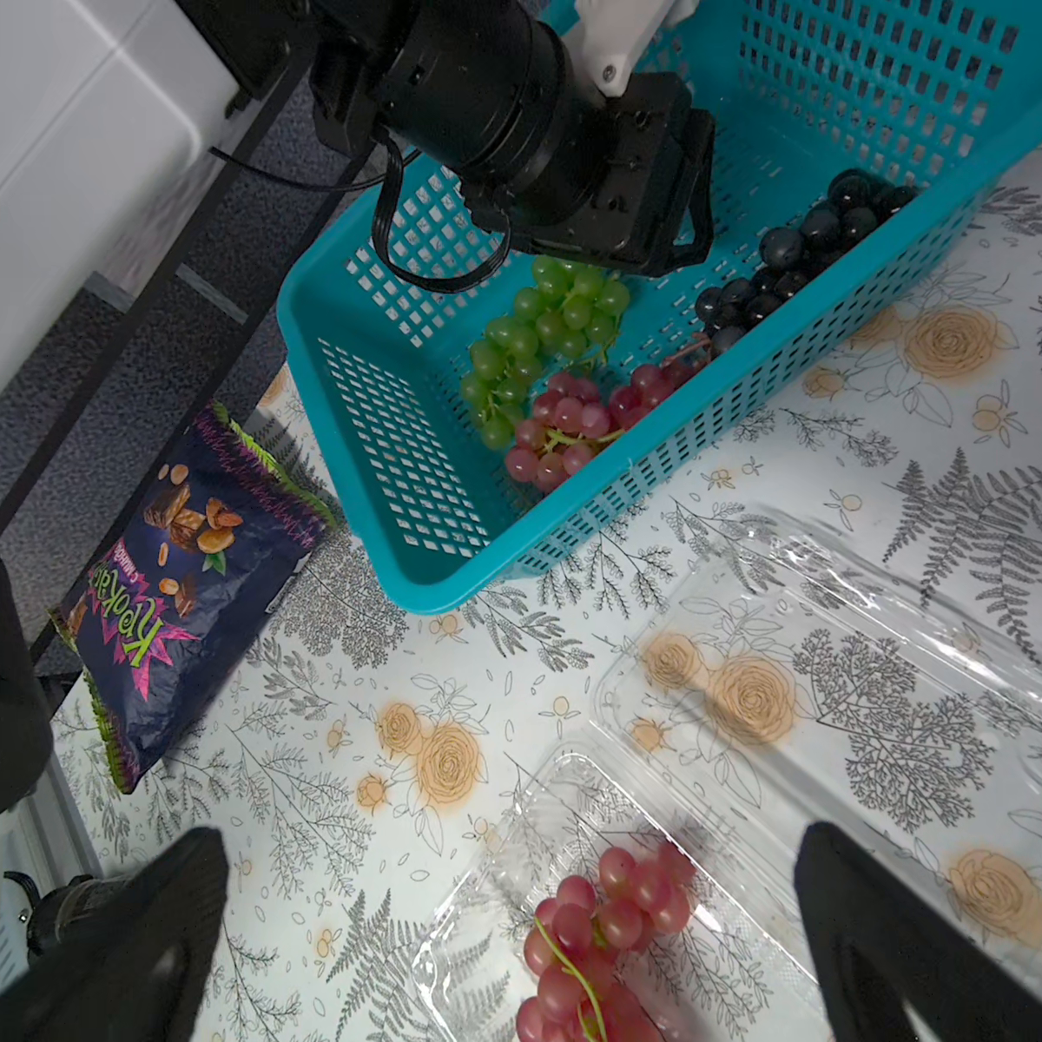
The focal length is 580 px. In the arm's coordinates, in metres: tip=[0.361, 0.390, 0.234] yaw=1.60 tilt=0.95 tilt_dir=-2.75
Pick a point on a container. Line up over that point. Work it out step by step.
Container: at (811, 696)
Spot straight below the gripper: (709, 818)
Gap right in the picture ≈ 0.051 m
Gap up in the picture ≈ 0.050 m
Picture right, in the arm's axes = (cos(yaw), sin(yaw)) = (cos(1.60), sin(1.60)) = (-0.029, 1.000)
Picture up, in the arm's axes = (-sin(yaw), cos(yaw)) = (-1.000, -0.029)
Move = gap right × picture right + gap up × picture up = 0.051 × (-0.029, 1.000) + 0.050 × (-1.000, -0.029) = (-0.051, 0.050) m
Target = tip + move = (0.361, 0.390) + (-0.051, 0.050) = (0.310, 0.440) m
Distance to move = √((-0.051)² + 0.050²) = 0.071 m
Lined up before moving (within 0.02 m)? 0.071 ≥ 0.02, so no
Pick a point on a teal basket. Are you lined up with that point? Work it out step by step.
Teal basket: at (921, 92)
Spot straight below the gripper: (709, 818)
Gap right in the picture ≈ 0.147 m
Gap up in the picture ≈ 0.309 m
Picture right, in the arm's axes = (cos(yaw), sin(yaw)) = (cos(1.60), sin(1.60)) = (-0.029, 1.000)
Picture up, in the arm's axes = (-sin(yaw), cos(yaw)) = (-1.000, -0.029)
Move = gap right × picture right + gap up × picture up = 0.147 × (-0.029, 1.000) + 0.309 × (-1.000, -0.029) = (-0.313, 0.138) m
Target = tip + move = (0.361, 0.390) + (-0.313, 0.138) = (0.048, 0.528) m
Distance to move = √((-0.313)² + 0.138²) = 0.342 m
Lined up (within 0.02 m)? 0.342 ≥ 0.02, so no
